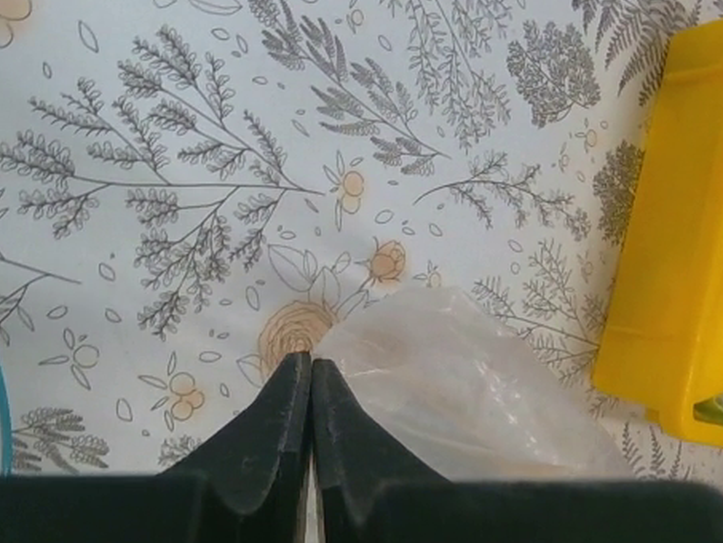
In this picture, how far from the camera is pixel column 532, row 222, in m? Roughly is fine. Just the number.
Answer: 0.33
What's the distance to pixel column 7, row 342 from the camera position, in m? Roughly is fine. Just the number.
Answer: 0.19
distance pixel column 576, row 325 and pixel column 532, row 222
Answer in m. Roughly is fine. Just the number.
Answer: 0.07
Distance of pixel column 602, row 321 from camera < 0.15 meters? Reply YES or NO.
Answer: NO.
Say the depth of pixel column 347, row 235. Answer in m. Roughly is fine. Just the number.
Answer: 0.26
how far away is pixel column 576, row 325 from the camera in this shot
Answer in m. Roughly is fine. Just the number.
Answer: 0.36
